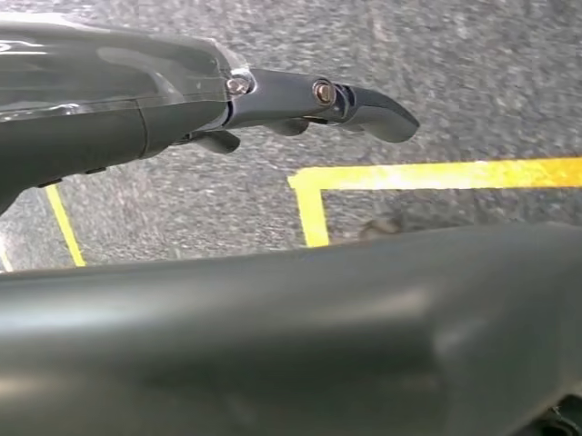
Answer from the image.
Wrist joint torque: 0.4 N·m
How far away does the grey floor near column 497, row 74 sit from the point where this was shot?

11.1 inches

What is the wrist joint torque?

0.4 N·m

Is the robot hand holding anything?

No, it doesn't appear to be holding anything.

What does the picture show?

Dark grey robot parts, including a jointed finger-like hand, are seen above a speckled grey floor marked with yellow lines.

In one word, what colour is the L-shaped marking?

Yellow

